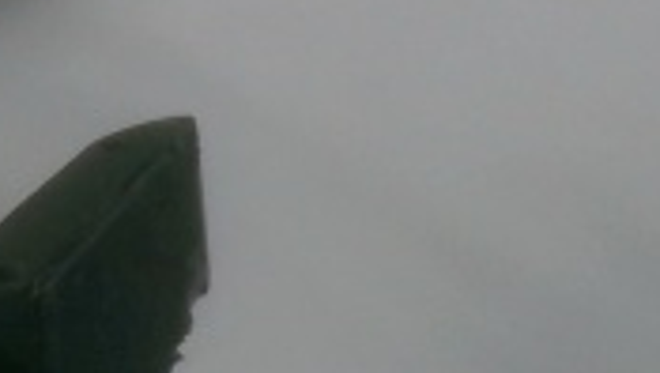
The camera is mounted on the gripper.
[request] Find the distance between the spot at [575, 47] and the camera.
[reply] 29.2 cm.
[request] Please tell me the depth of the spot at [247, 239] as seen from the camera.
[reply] 26.0 cm.
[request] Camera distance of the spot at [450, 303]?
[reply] 23.4 cm.
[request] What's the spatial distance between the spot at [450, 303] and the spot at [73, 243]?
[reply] 17.2 cm.
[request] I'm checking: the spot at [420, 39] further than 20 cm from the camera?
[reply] Yes.
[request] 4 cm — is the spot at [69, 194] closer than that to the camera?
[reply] No.
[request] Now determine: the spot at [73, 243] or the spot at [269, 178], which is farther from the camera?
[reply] The spot at [269, 178].
